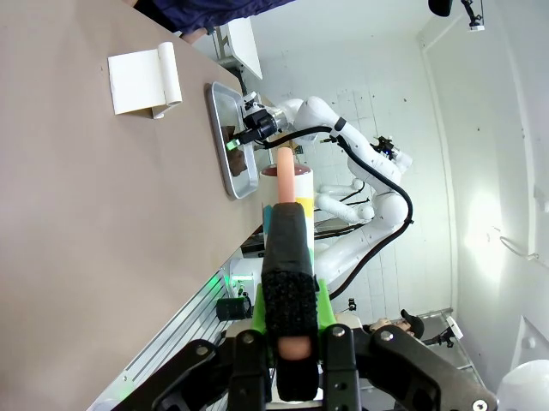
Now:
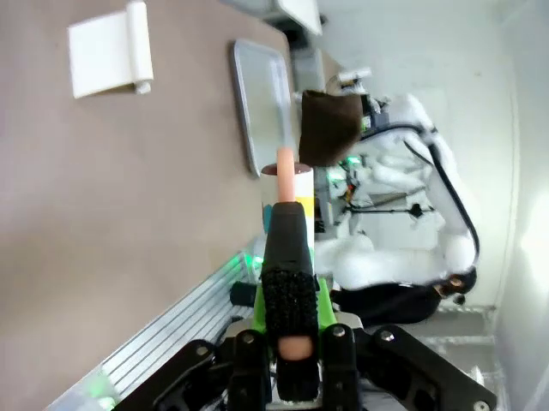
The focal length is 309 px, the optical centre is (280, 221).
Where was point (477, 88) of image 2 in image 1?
[403, 112]
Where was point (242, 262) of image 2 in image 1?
[221, 280]
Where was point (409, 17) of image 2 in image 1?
[335, 54]
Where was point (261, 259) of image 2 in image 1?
[237, 276]
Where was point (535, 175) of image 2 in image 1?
[468, 181]
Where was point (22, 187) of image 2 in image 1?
[83, 179]
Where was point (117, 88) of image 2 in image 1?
[144, 110]
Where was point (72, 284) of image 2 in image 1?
[120, 270]
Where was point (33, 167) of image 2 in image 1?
[90, 164]
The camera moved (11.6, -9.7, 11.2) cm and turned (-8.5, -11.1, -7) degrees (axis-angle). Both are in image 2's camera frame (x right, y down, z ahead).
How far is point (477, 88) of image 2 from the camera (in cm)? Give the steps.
Match in image 1: (403, 112)
Lens distortion: too large to triangulate
Estimated depth ≈ 287.9 cm
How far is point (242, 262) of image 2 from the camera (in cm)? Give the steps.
Match in image 1: (221, 280)
Lens distortion: small
Corrected for the turn = (221, 280) rotated by (8.5, 11.1, 7) degrees = (278, 229)
Parallax in x = 278 - 242 = 36 px
Pixels from centre = 278 - 280 = -2 px
Depth = (focal length × move right - pixels from centre × move ahead) / parallax = (309 × 11.6 - (-2) × 11.2) / 36 = (3584.4 - (-22.4)) / 36 = 3606.8 / 36 = 100.2 cm
